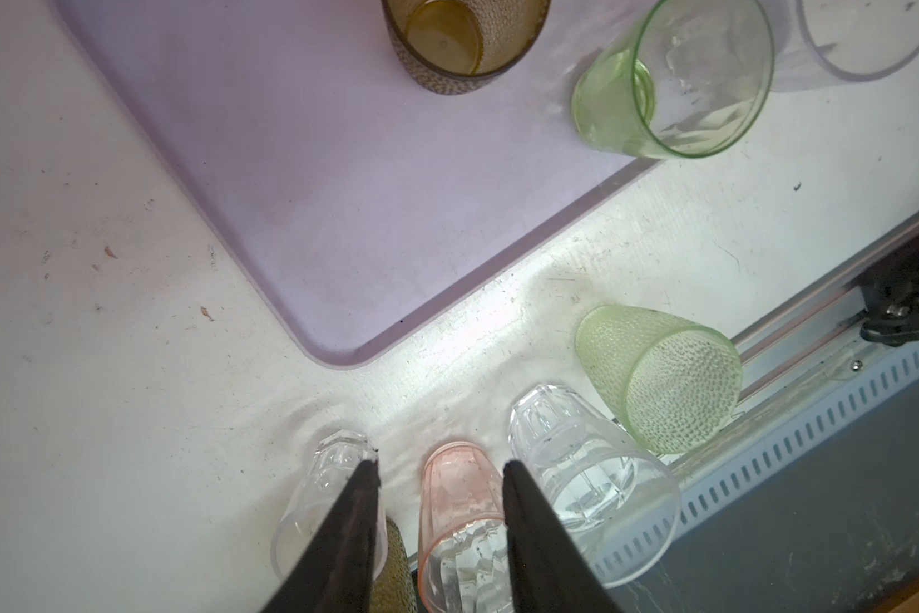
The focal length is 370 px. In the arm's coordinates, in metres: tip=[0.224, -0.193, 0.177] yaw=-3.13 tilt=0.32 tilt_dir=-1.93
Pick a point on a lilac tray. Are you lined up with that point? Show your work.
Lilac tray: pixel (372, 191)
Where the gripper would land: (405, 312)
Offset right in the image: about -0.020 m
Offset up in the image: about 0.075 m
Image right, in the arm's axes = (cos(yaw), sin(yaw)) = (cos(-3.13), sin(-3.13)) = (-1.000, -0.012)
Image up, in the arm's axes = (-sin(yaw), cos(yaw)) = (0.012, -1.000)
Move = offset right * image right + offset up * image up = -0.020 * (-1.000, -0.012) + 0.075 * (0.012, -1.000) = (0.021, -0.075) m
Goal = tip + move = (0.224, -0.193) + (0.021, -0.075) = (0.245, -0.268) m
Distance to move = sqrt(0.021^2 + (-0.075)^2) = 0.078 m
Lined up (within 0.02 m)? 0.078 >= 0.02, so no
